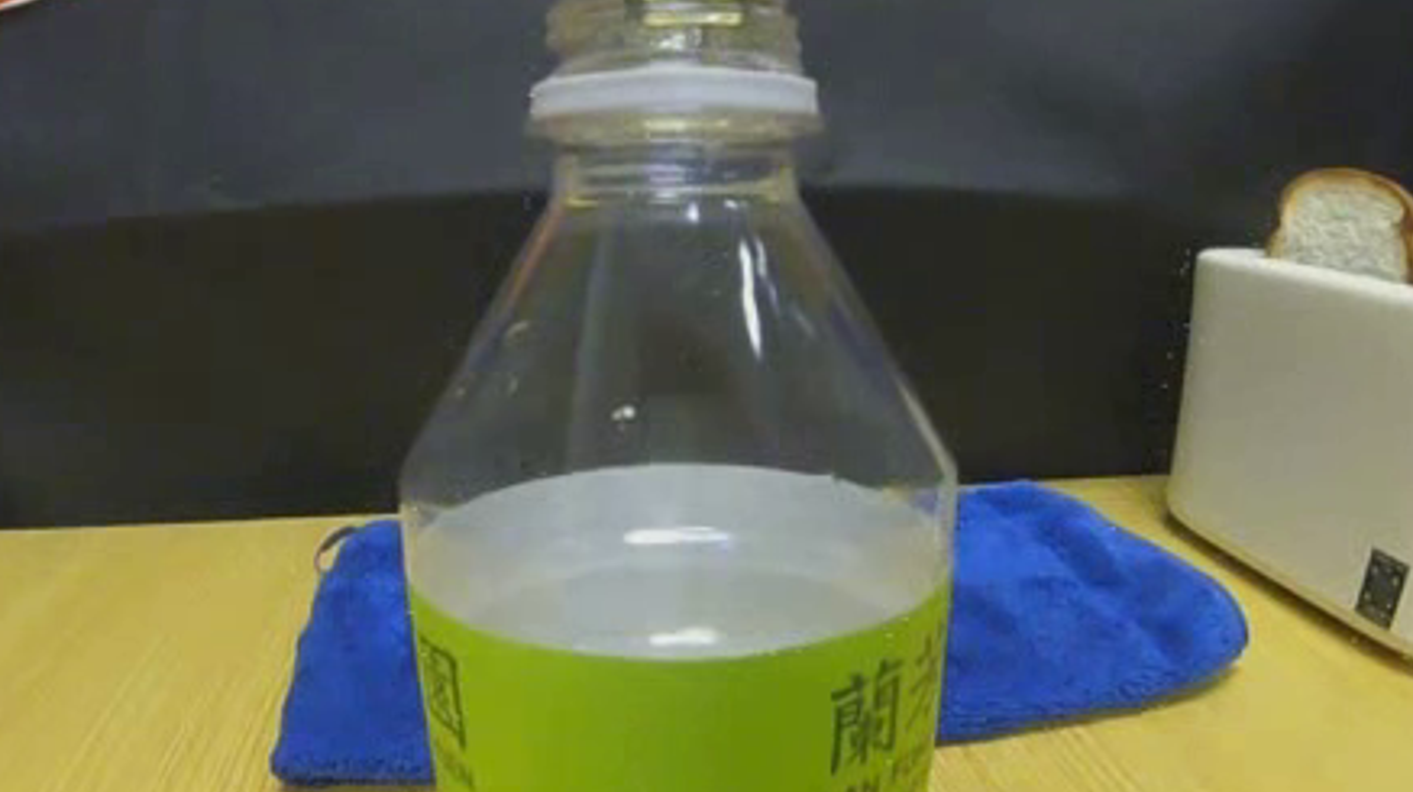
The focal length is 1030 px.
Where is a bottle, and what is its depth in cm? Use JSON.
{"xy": [683, 496], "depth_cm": 8.7}
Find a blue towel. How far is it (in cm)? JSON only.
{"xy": [1100, 625], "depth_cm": 33.6}
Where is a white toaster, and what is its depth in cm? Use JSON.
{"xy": [1401, 415], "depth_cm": 30.8}
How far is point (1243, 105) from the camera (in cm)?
43.3
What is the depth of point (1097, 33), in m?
0.419
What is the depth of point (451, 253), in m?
0.448
